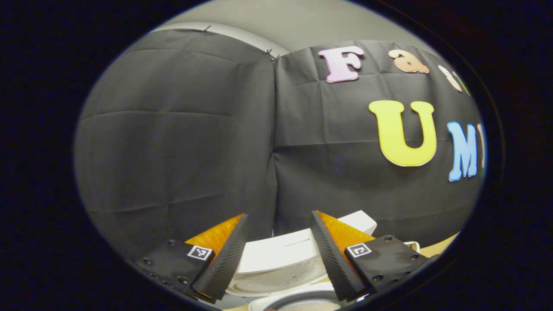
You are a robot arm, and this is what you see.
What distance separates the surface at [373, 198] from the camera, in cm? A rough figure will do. 47cm
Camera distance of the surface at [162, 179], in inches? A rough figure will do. 15in
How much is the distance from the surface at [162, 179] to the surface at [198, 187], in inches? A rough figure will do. 6in
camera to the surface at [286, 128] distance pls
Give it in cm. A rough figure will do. 77cm
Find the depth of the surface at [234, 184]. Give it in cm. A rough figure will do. 62cm
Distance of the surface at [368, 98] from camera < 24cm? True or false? false
